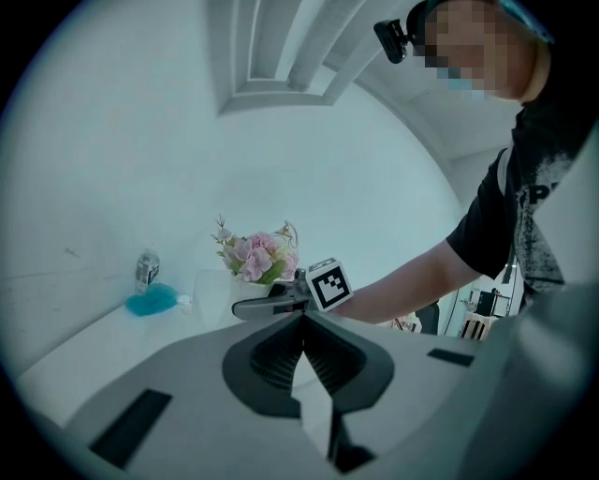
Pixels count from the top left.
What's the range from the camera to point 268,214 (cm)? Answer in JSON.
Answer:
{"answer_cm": 56.8}
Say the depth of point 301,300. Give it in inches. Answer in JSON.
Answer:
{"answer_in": 8.4}
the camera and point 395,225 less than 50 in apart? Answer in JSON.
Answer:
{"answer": true}
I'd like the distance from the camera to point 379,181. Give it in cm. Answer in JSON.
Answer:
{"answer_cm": 77.6}
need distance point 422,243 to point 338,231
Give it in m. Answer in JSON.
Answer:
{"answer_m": 0.865}
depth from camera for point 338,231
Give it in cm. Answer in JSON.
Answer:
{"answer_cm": 67.7}
